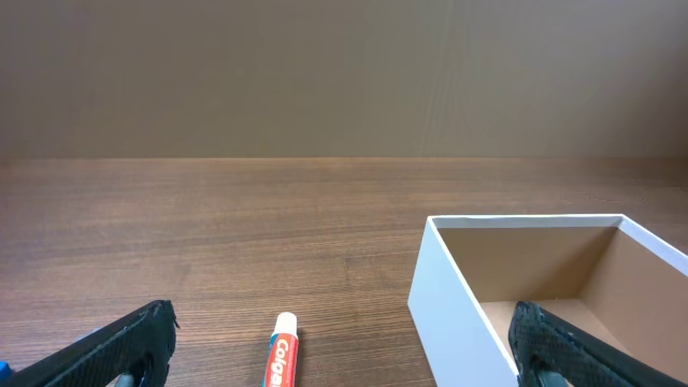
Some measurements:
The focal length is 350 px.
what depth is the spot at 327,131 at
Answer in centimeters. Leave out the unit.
60.0

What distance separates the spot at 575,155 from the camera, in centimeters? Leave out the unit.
70.5

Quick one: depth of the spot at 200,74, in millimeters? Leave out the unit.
524

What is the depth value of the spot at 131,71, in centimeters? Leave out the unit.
50.7

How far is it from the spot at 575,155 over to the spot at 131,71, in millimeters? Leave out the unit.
814

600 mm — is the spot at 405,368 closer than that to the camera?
yep

